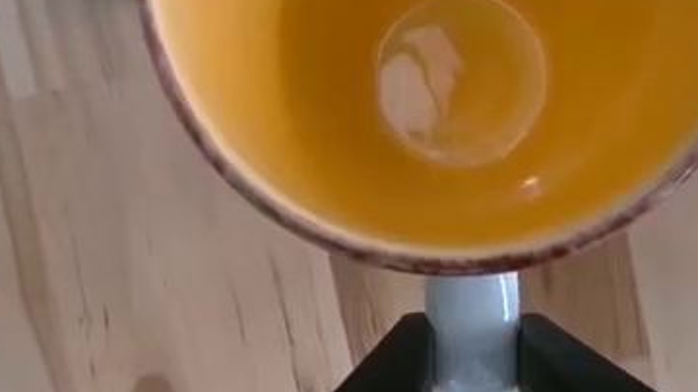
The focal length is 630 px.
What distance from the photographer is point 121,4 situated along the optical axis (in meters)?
0.202

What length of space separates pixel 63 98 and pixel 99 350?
0.079 meters

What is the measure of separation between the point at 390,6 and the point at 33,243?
0.150m

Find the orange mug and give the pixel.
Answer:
[456,59]

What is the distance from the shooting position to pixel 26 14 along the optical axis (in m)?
0.208

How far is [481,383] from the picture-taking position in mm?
97

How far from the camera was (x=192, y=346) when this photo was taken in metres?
0.198

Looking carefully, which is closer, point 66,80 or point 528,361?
point 528,361

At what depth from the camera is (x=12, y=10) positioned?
209 millimetres

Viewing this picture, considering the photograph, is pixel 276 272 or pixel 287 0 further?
pixel 276 272

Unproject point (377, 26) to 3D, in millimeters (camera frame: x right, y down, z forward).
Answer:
(5, -30, 113)

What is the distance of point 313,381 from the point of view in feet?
0.628

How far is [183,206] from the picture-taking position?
0.198m

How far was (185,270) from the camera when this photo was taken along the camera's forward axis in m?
0.198

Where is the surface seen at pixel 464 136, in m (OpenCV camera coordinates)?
(0.021, -0.011, 0.114)

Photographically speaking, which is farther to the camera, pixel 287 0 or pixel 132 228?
pixel 132 228

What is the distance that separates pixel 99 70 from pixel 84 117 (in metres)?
0.015

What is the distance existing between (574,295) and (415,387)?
0.117m

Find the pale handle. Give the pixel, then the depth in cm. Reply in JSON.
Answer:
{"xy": [472, 334], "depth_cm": 9.5}
